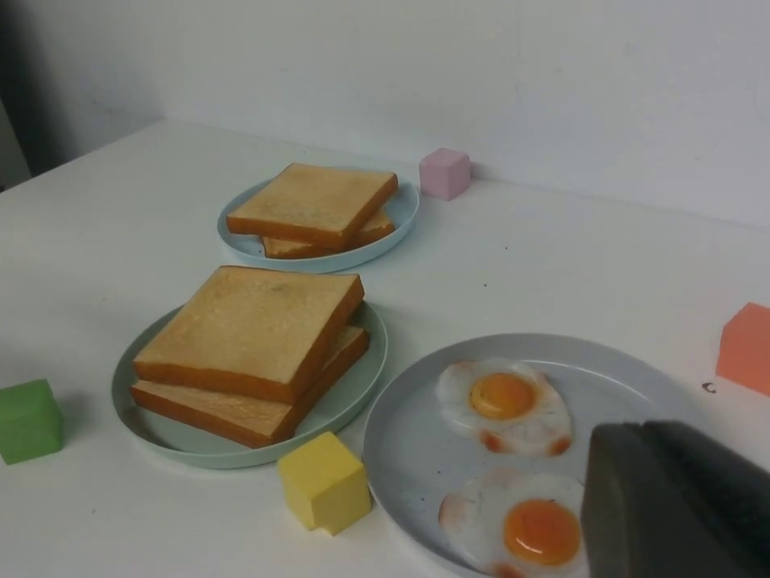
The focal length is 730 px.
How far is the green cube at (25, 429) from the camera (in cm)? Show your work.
Physical size ≈ 4.8 cm
Opposite edges: (15, 385), (33, 459)
Size in the image = √((33 - 15)² + (459 - 385)²) = 76 px
Depth = focal length × physical size / size in the image = 730 × 4.8 / 76 = 46.1 cm
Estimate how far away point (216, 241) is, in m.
0.680
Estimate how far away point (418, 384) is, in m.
0.459
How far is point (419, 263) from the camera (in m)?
0.598
